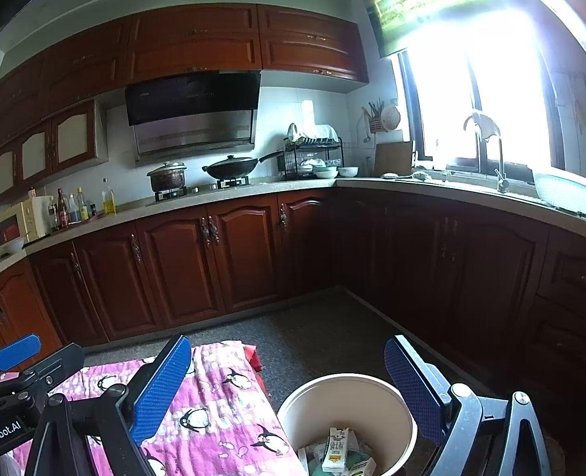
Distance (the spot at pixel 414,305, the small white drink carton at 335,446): 3 ft.
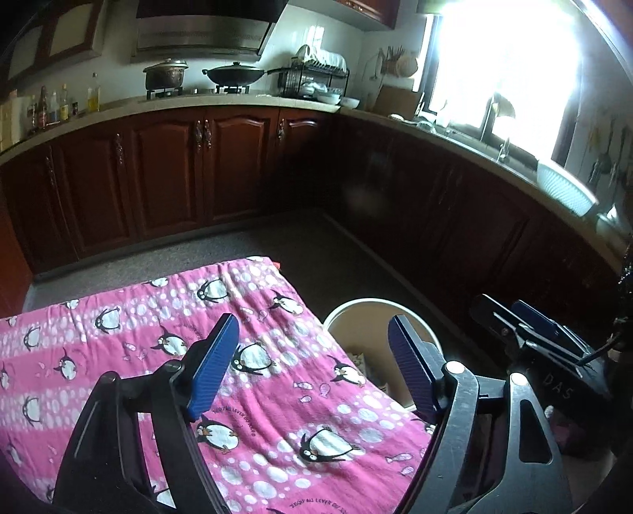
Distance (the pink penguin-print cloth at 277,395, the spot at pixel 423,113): 6 ft.
